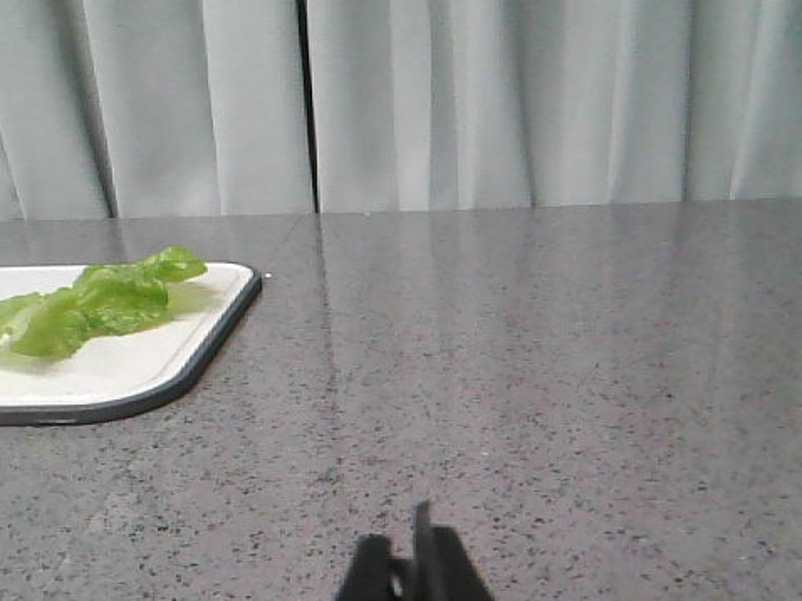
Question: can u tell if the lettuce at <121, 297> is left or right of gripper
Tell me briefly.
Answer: Relative to my fingers, the lettuce at <121, 297> is on my left.

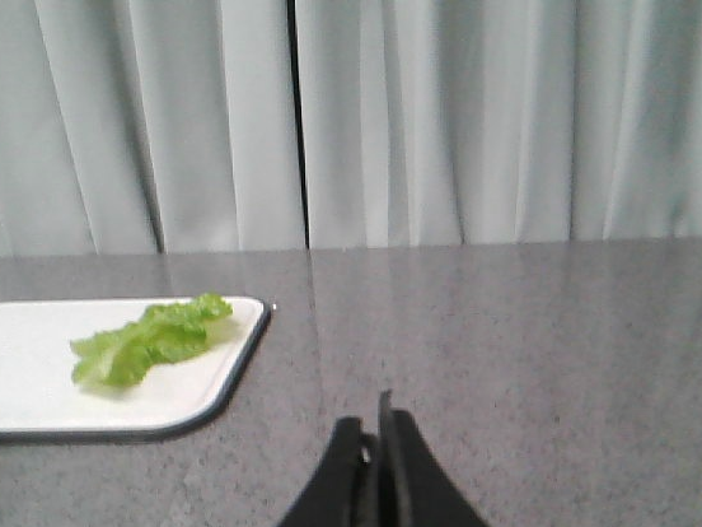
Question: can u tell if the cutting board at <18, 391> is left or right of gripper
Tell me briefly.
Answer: Relative to my fingers, the cutting board at <18, 391> is on my left.

